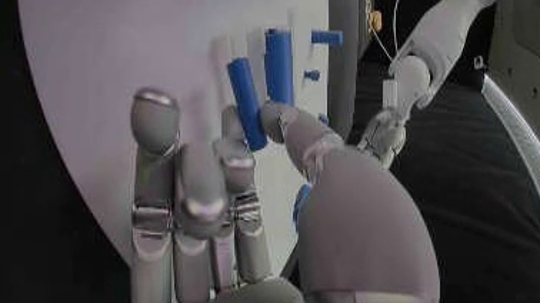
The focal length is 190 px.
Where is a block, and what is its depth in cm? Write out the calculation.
Position in the image: (277, 63)
Edges: (264, 66), (292, 66)
Span in pixels = 292 − 264 = 28 px
Actual span ≈ 2.3 cm
Distance = focal length × actual span / span in pixels = 190 × 2.3 / 28 = 15.6 cm
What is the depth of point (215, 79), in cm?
13.1
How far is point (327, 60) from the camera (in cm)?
33.1
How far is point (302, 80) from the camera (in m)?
0.25
